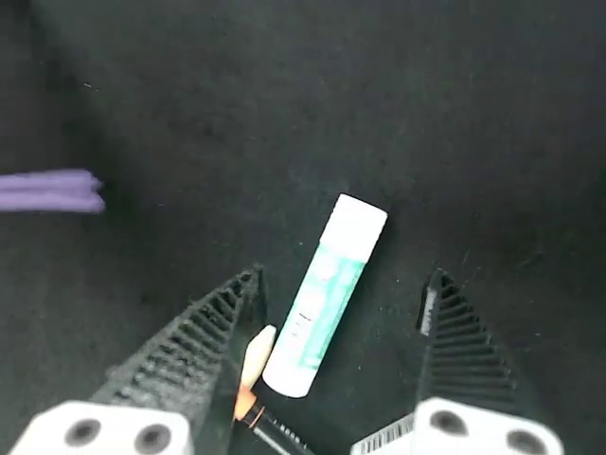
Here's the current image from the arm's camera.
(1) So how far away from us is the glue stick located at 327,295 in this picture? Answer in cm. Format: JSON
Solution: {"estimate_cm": 16}
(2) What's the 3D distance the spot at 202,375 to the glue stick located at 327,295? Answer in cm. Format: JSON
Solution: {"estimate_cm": 7}
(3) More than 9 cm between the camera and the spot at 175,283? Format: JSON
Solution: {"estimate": true}
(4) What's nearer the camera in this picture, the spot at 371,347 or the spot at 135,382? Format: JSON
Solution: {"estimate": "spot at 135,382"}
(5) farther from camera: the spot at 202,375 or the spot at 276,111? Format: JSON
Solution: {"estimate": "spot at 276,111"}
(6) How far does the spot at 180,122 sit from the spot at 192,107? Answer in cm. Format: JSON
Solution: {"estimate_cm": 1}
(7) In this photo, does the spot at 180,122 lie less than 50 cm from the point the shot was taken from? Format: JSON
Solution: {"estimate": true}
